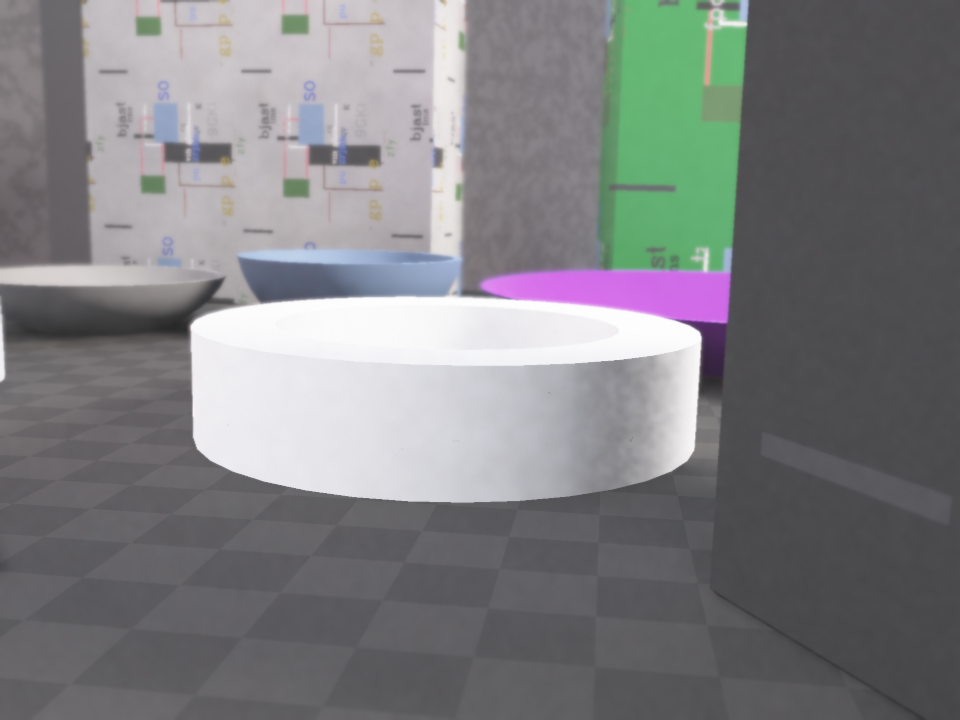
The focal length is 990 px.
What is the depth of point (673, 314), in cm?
40.8
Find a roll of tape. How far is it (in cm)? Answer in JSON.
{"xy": [444, 397], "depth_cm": 16.8}
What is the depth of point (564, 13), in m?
4.63
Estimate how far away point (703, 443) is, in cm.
21.8
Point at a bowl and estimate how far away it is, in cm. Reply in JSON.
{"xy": [104, 301], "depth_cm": 32.9}
